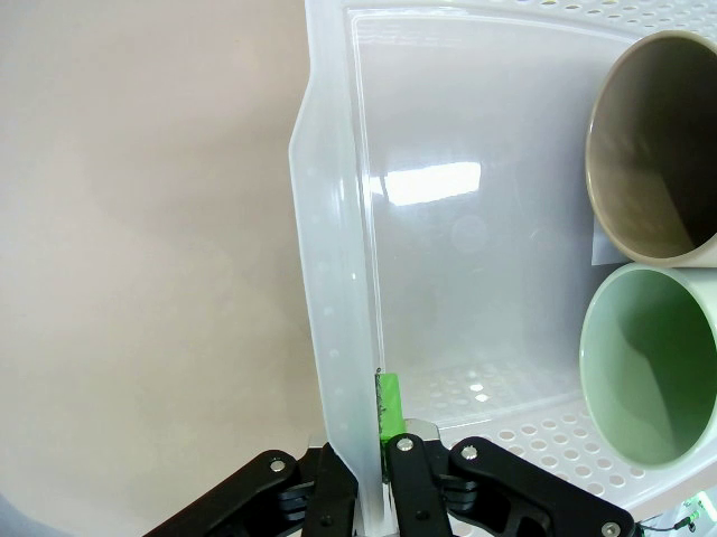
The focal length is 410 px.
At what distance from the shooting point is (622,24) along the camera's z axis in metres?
0.144

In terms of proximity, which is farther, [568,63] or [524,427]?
[524,427]

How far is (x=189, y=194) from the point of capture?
0.579ft

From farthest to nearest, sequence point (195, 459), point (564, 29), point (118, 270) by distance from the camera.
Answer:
1. point (195, 459)
2. point (118, 270)
3. point (564, 29)

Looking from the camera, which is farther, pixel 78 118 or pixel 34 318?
pixel 34 318

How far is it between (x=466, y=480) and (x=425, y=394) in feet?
0.375

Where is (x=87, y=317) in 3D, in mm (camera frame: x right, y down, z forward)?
(-155, 25, 197)

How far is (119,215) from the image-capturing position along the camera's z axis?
179 millimetres

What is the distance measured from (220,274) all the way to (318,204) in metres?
0.117

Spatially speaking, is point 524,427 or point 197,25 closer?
point 197,25

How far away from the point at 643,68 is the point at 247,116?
0.177 metres

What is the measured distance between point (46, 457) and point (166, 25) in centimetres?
32.5

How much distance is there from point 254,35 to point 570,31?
14.6 cm

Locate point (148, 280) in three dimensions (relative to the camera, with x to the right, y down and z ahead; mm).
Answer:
(-107, 3, 189)

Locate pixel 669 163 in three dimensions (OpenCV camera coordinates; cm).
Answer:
(15.4, -5.5, 15.4)

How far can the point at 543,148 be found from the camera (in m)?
0.164

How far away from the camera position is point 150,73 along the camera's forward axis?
0.159 m

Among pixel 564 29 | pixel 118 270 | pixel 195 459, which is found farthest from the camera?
pixel 195 459

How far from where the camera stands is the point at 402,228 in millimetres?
180

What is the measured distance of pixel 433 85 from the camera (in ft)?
0.521

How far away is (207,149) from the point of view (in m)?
0.170

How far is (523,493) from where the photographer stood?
0.079m

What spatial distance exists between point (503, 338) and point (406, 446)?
114mm
